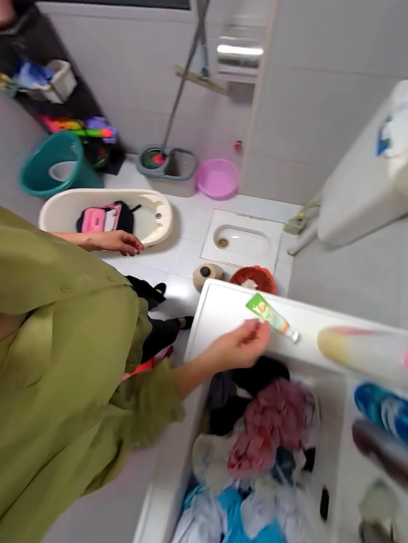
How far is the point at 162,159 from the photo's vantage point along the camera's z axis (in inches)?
51.13

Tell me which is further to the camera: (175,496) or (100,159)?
(100,159)

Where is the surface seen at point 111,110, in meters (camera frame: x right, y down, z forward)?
(-0.703, -1.226, 1.324)

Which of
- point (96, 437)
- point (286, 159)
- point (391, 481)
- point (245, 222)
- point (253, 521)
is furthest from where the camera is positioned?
point (245, 222)

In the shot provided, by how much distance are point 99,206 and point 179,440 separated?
1.500m

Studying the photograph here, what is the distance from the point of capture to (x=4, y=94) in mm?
1034

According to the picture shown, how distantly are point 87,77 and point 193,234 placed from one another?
1.224 metres

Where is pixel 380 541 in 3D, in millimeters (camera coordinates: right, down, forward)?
(309, 475, 306)

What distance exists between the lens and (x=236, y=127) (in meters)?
1.209

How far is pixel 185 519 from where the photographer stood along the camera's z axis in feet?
1.244

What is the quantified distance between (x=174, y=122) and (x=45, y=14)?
0.742 metres

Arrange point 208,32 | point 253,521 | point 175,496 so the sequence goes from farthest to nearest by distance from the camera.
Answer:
point 208,32, point 175,496, point 253,521

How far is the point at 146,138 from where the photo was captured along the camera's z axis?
1492 millimetres

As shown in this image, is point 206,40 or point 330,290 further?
point 330,290

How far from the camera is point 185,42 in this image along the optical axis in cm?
83.9

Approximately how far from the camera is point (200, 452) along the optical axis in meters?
0.386

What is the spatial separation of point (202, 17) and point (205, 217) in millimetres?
995

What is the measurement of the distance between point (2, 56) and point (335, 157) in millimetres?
2082

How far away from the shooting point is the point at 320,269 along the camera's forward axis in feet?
4.250

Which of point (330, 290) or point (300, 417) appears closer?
point (300, 417)

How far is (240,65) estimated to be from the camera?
81.2 cm

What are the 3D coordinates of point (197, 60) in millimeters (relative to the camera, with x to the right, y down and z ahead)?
(-33, -1048, 866)

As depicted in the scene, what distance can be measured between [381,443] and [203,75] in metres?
1.512
